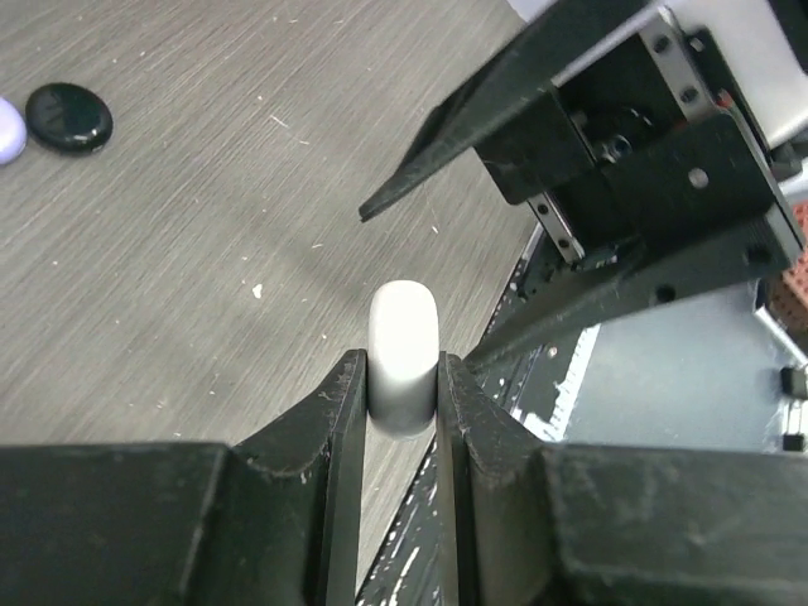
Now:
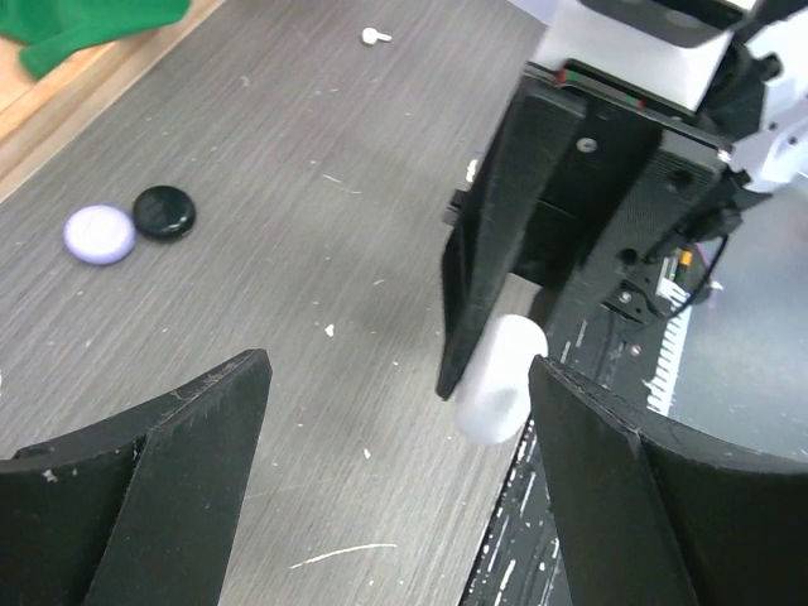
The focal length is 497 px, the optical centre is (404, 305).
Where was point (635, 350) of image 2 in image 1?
[552, 352]
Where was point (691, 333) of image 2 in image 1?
[598, 343]
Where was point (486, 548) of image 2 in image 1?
[393, 535]
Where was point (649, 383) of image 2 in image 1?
[559, 385]
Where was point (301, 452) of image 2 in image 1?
[209, 423]
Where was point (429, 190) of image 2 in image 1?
[382, 156]
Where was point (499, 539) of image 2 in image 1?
[406, 527]
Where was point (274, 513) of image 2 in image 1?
hidden
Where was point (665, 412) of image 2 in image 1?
[567, 413]
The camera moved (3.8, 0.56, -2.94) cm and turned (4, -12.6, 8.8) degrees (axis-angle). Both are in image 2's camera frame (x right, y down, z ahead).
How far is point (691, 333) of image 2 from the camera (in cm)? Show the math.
Same point in image 1: (598, 343)
Lens distortion: small
With the camera's turn undone = (598, 343) rotated by (-4, 12.6, -8.8) degrees = (747, 342)
Disparity in x = 747 - 691 = 56 px
Pixels from centre = 747 - 404 = 343 px
Depth = (focal length * move right - pixels from centre * move ahead) / disparity = (497 * 3.8 - 343 * (-2.94)) / 56 = (1888.6 - (-1008.42)) / 56 = 2897.02 / 56 = 51.7 cm
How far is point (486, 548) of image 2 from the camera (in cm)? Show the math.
Same point in image 1: (393, 535)
Lens distortion: small
With the camera's turn undone = (393, 535) rotated by (-4, 12.6, -8.8) degrees = (546, 576)
Disparity in x = 546 - 486 = 60 px
Pixels from centre = 546 - 404 = 142 px
Depth = (focal length * move right - pixels from centre * move ahead) / disparity = (497 * 3.8 - 142 * (-2.94)) / 60 = (1888.6 - (-417.48)) / 60 = 2306.08 / 60 = 38.4 cm
